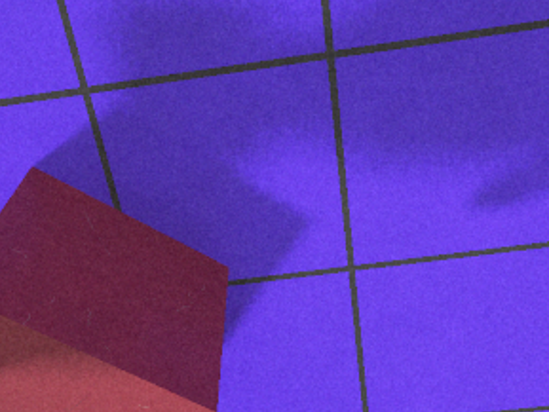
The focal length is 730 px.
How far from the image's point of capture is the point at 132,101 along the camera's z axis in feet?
0.503

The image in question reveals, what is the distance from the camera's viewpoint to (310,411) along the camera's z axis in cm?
19.2

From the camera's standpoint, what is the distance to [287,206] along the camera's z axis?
0.165 meters

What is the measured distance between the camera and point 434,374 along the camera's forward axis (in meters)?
0.187

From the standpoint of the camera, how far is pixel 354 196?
6.45 inches

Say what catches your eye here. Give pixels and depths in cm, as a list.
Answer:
- block [63, 371]: 12.2 cm

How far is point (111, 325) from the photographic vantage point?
13.0 centimetres
